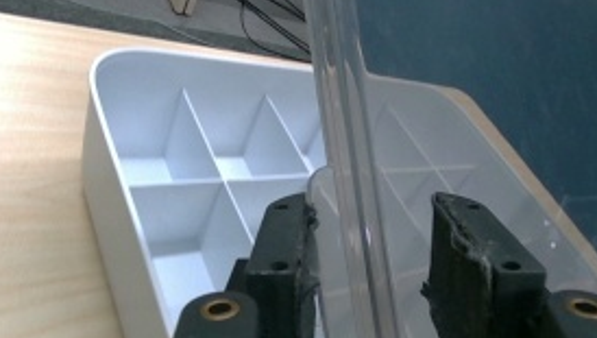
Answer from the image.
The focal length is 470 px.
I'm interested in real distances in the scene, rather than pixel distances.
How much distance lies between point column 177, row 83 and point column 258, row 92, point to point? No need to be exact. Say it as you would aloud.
two inches
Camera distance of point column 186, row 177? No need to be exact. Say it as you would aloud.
twelve inches
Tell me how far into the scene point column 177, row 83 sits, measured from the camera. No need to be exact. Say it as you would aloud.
twelve inches
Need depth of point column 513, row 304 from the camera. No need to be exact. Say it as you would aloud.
three inches
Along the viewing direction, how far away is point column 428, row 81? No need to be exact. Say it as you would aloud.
six inches
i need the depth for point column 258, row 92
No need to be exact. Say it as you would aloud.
thirteen inches
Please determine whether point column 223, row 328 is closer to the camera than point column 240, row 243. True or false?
true
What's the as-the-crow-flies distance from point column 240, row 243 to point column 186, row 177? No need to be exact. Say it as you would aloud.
three inches
